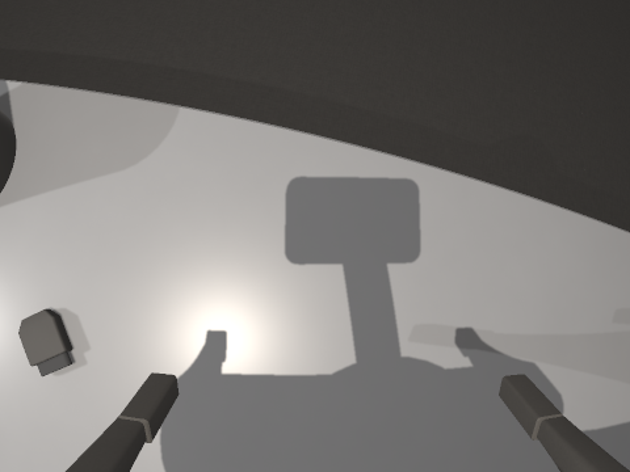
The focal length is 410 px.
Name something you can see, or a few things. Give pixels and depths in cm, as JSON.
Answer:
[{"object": "plug", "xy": [45, 341], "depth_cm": 18.6}]

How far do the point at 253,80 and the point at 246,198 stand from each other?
3.678 ft

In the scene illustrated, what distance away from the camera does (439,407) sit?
218 millimetres

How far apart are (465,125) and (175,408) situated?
132.6 centimetres

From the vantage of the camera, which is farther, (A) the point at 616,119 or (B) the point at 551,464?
(A) the point at 616,119

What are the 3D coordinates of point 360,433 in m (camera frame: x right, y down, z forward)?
(0.025, 0.109, 0.210)

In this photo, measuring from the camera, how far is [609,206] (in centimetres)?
133.8

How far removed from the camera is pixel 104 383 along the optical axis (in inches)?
7.77

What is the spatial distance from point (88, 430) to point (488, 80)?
5.045 ft

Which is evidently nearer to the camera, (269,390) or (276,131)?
(269,390)

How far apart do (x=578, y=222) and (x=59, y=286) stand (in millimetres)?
333

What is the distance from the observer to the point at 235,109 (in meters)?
1.208

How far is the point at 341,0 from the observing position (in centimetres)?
132.2

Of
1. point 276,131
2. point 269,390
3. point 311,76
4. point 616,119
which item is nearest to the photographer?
point 269,390

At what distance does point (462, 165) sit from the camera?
1.272 meters

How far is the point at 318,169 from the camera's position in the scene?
0.231 meters

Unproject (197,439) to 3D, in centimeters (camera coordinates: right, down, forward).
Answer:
(-6.4, 11.0, 19.9)

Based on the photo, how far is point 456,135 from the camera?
1.287m
